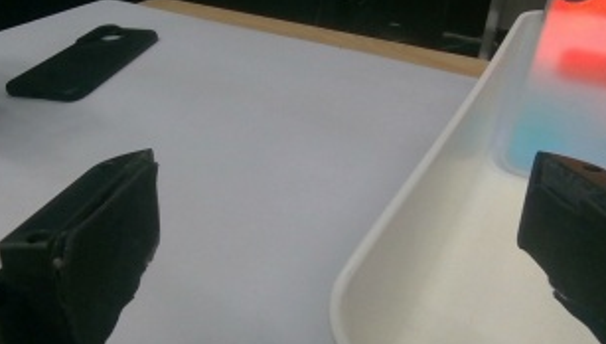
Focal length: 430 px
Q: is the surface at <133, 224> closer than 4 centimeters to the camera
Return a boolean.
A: false
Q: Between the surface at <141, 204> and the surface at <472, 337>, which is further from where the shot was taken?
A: surface at <472, 337>
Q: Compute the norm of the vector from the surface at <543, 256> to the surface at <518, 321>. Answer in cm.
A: 13.3
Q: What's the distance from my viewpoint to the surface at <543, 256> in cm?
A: 9.0
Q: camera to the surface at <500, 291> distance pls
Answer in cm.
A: 21.6
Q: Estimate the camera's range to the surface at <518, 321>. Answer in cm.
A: 20.3
